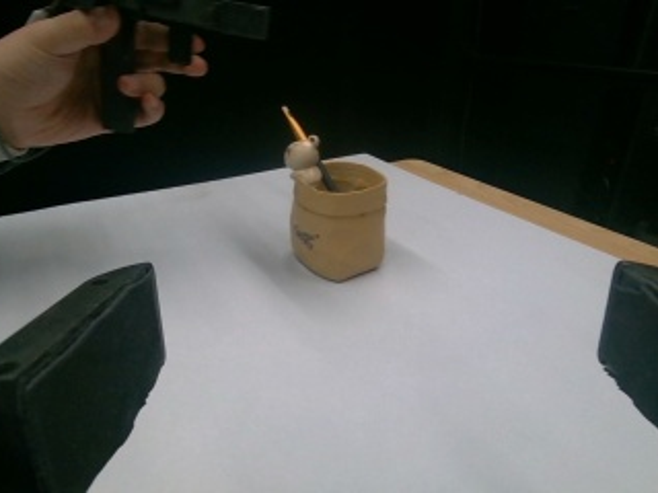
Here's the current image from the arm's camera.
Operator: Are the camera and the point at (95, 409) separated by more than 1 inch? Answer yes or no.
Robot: yes
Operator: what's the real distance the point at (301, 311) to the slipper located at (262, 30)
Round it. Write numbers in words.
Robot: no slipper visible
